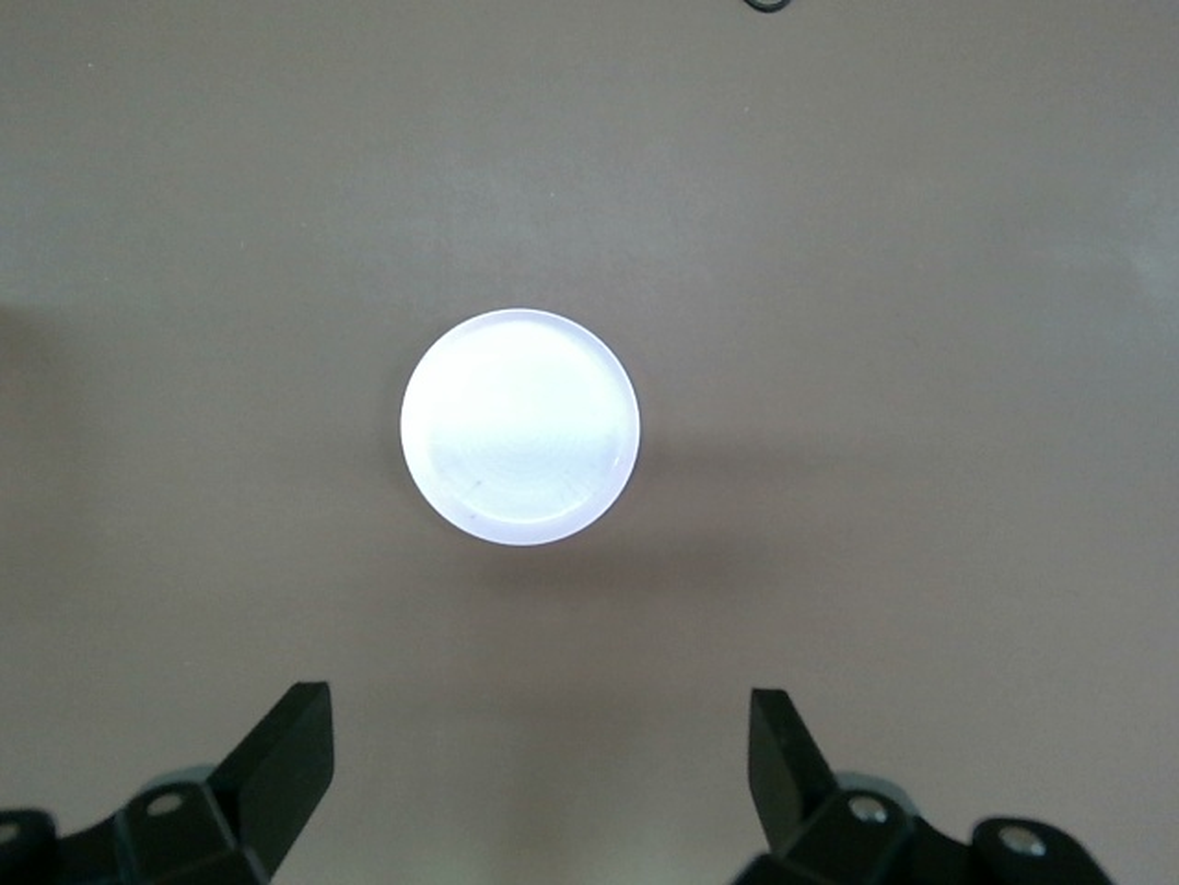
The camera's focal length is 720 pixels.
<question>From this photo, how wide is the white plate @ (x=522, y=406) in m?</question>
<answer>0.184</answer>
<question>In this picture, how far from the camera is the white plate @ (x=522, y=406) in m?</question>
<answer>0.563</answer>
